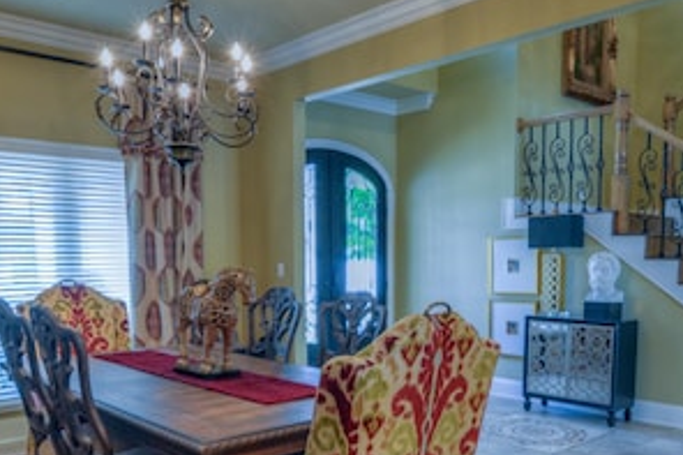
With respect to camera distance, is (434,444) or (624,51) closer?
(434,444)

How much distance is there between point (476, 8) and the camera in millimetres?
4259

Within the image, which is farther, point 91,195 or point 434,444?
point 91,195

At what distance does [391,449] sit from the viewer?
69.2 inches

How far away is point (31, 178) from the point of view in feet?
16.5

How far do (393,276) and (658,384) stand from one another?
3.00 metres

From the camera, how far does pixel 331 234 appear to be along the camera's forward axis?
713 cm

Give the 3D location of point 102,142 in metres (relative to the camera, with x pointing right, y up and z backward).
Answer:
(-1.81, 0.61, -5.36)

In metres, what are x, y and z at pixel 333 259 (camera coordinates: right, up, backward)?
(-0.07, -0.37, -7.13)

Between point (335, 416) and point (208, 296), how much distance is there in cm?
140

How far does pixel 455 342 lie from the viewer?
6.08ft

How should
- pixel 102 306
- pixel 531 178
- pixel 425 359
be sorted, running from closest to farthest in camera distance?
pixel 425 359
pixel 102 306
pixel 531 178

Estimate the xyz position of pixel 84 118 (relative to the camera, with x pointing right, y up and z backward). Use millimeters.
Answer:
(-1910, 770, -5275)

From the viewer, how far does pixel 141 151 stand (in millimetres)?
5338

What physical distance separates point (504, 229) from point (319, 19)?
263cm

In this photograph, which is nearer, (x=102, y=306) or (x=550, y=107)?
(x=102, y=306)

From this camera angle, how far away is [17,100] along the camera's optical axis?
501 centimetres

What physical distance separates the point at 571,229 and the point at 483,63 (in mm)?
1973

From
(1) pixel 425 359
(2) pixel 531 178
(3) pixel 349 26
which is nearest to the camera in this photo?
(1) pixel 425 359

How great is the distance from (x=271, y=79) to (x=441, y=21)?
6.30 ft

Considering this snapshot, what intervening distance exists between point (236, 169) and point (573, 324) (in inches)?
126

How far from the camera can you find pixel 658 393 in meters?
5.22

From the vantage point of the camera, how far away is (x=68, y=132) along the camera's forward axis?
17.1ft
